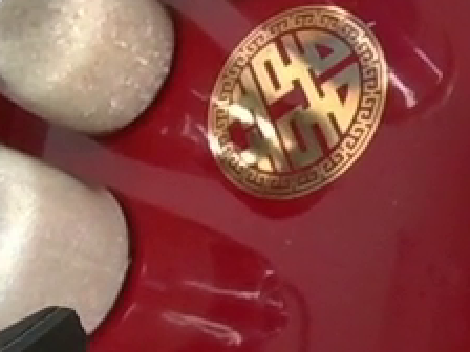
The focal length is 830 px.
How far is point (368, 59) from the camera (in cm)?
27.1
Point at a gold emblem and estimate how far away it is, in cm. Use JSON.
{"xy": [305, 105], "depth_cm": 27.9}
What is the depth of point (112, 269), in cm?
29.1
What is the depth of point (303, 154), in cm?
27.4
